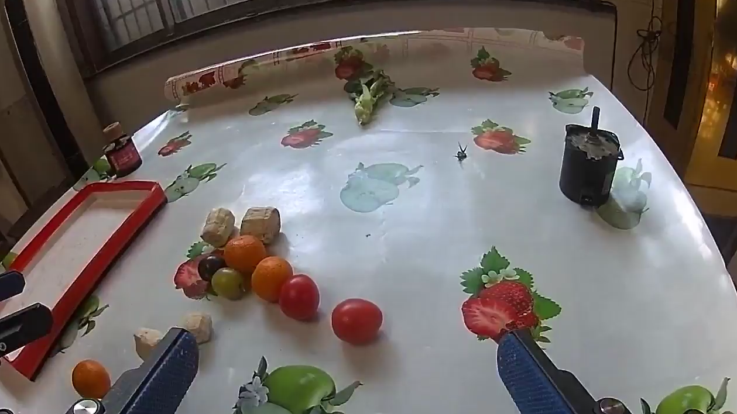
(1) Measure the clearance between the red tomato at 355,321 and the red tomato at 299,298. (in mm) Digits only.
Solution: 23
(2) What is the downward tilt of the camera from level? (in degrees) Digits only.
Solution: 38
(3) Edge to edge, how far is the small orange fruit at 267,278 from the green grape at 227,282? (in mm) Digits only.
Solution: 25
